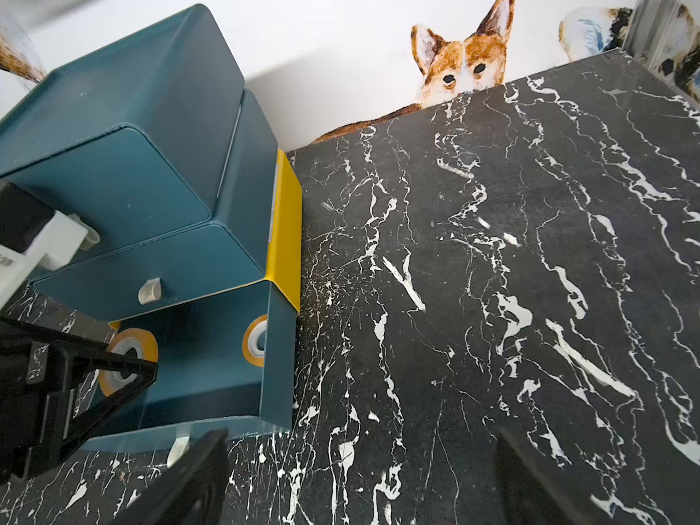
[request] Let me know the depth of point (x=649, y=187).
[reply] 0.300 meters
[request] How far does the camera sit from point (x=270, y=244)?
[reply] 0.315 meters
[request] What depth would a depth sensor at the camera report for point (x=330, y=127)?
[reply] 0.547 meters
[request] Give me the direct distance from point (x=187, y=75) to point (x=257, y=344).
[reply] 0.236 meters
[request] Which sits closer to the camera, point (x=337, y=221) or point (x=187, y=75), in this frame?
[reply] Point (x=187, y=75)
